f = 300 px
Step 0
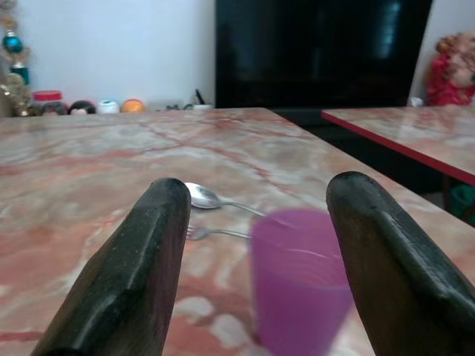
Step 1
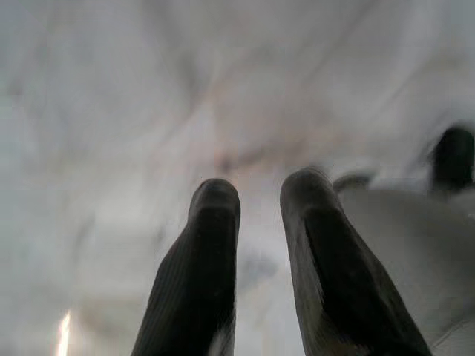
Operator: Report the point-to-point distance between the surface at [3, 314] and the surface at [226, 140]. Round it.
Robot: roughly 0.82 m
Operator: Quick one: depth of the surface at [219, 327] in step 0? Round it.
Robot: 0.23 m or so.
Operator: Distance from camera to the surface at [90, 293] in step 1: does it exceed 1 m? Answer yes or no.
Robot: no
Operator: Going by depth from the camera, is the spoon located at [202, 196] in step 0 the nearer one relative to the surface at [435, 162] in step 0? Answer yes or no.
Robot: yes
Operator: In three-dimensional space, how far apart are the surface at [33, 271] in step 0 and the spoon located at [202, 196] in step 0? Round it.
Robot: Estimated: 0.21 m.
